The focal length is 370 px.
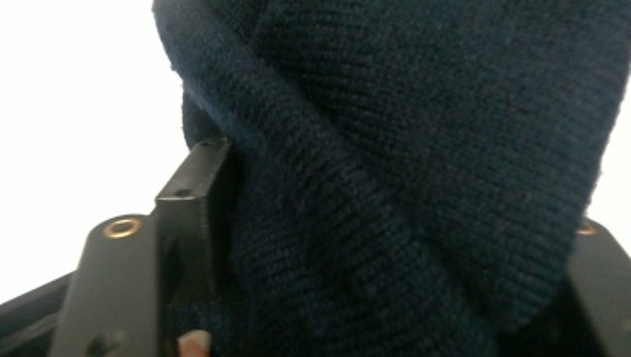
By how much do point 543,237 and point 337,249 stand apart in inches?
1.33

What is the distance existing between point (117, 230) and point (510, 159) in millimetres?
81

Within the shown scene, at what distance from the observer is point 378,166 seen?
0.076 metres

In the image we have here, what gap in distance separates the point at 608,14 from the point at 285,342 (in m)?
0.087

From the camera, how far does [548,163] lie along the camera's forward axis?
0.206 ft

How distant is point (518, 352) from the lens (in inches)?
2.50

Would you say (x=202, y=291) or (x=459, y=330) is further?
(x=202, y=291)

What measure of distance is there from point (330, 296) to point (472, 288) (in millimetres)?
25

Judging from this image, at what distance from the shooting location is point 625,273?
66 mm

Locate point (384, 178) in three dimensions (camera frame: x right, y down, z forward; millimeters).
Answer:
(14, 0, 76)

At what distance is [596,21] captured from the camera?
0.069 meters

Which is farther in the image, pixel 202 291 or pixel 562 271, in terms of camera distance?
pixel 202 291

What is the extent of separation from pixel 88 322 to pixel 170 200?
2.9 cm

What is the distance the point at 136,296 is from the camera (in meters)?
0.061

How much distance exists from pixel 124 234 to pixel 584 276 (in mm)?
88

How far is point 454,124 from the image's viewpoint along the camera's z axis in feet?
0.243

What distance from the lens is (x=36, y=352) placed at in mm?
67

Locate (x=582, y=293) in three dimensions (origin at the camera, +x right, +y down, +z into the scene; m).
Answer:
(0.044, 0.019, 0.060)

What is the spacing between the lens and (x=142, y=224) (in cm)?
7.8

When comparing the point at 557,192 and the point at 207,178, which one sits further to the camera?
the point at 207,178

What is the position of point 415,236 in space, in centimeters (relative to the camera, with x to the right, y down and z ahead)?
(2.0, 1.1, 7.3)
